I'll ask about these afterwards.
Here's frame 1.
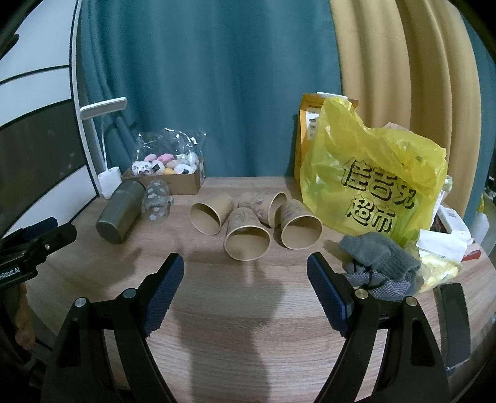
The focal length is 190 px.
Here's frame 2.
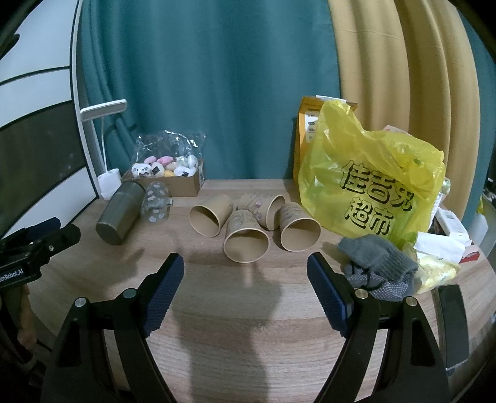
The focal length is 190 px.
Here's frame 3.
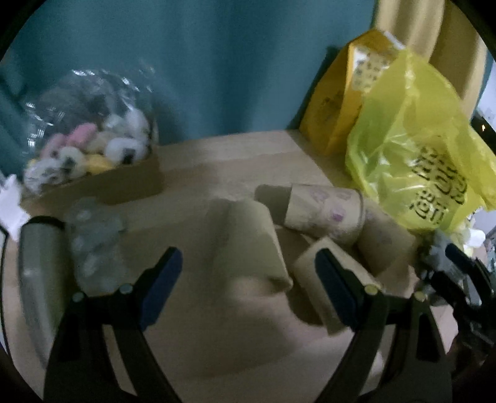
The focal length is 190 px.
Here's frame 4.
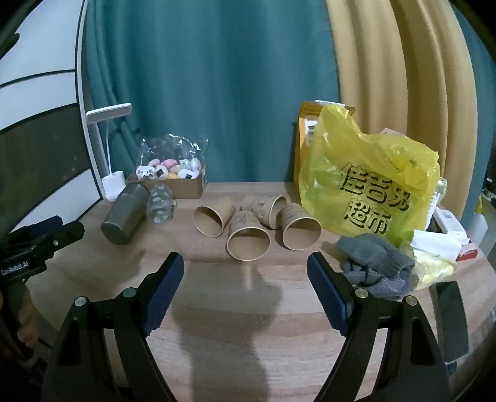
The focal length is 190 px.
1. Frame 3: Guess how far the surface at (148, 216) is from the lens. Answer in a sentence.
Relative to the camera, the surface at (148, 216) sits at a depth of 8.7 inches.
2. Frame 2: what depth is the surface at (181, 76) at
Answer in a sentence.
Relative to the camera, the surface at (181, 76) sits at a depth of 17.6 inches.
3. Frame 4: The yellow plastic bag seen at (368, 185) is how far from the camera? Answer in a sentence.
Measured from the camera, the yellow plastic bag seen at (368, 185) is 13.0 inches away.
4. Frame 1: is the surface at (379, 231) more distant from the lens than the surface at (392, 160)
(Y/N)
Y
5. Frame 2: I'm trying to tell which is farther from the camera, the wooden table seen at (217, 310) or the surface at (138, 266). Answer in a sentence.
Of the wooden table seen at (217, 310) and the surface at (138, 266), the more distant from the viewpoint is the surface at (138, 266).
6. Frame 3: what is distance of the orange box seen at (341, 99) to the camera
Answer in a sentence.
In camera coordinates, the orange box seen at (341, 99) has a depth of 9.6 inches.
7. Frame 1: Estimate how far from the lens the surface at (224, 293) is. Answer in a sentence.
Measured from the camera, the surface at (224, 293) is 10.5 inches away.
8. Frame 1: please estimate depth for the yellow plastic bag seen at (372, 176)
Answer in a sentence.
From where the picture was taken, the yellow plastic bag seen at (372, 176) is about 12.4 inches away.
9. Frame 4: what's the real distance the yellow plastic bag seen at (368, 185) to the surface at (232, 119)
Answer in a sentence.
The 3D distance between the yellow plastic bag seen at (368, 185) and the surface at (232, 119) comes to 16.6 inches.
